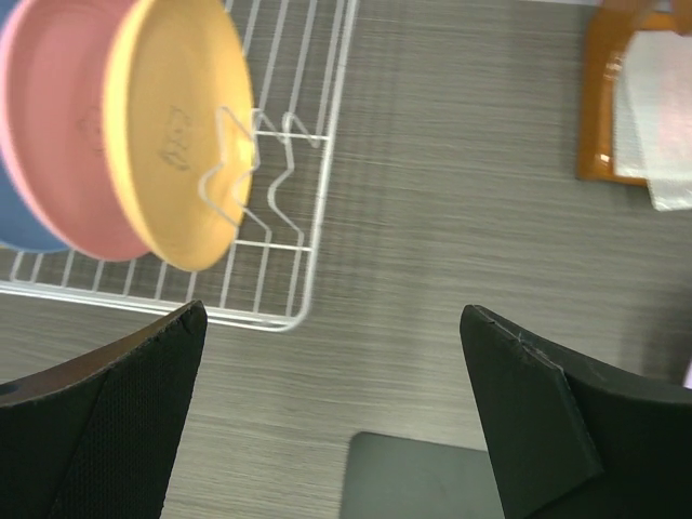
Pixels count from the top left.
### Let me know the depth of pixel 440,435. In inches, please. Digits only.
14

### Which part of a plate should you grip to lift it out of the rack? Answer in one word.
Rim

### What distance is the pink plate @ 54,130 from the camera at (inches)? Digits only.
11

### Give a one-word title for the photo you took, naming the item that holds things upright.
Rack

### Range to the orange-yellow plate @ 173,130 (inches)? Digits only.
12

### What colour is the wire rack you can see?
The wire rack is white.

